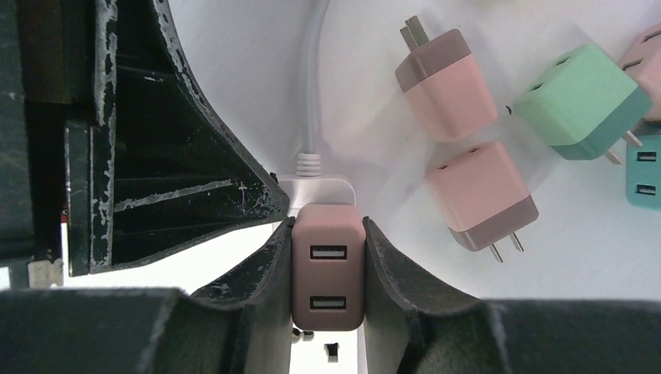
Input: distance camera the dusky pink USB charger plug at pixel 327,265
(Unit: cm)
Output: It's about 10.8 centimeters away.
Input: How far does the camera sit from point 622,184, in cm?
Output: It's about 18.5 centimeters away.
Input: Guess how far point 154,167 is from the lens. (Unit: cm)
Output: Looks like 10.5 centimeters.
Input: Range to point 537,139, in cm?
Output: Approximately 18.2 centimeters.
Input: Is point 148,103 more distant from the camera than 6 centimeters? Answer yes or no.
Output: yes
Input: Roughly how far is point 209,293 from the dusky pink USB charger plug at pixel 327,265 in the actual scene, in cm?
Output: Around 4.3 centimeters, point to point.
